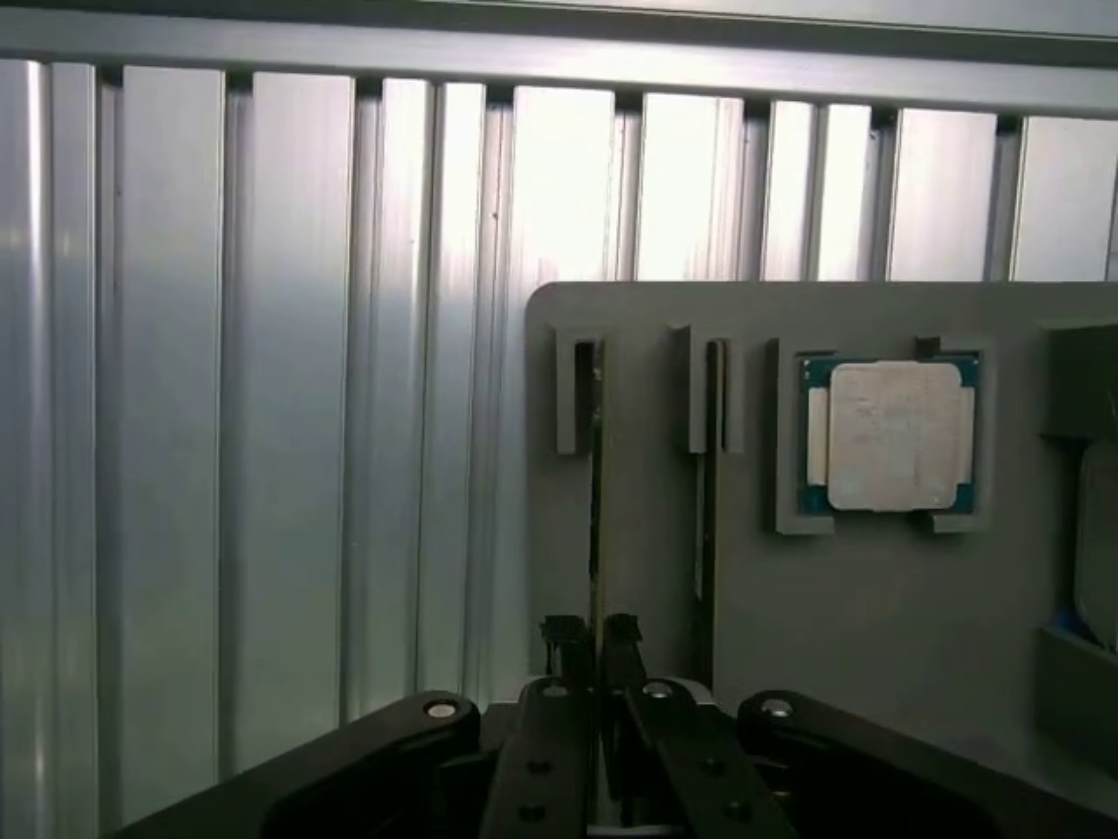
need width of the square silver processor chip at (902, 415)
Reply in plain English.
The square silver processor chip at (902, 415): about 4.3 cm.
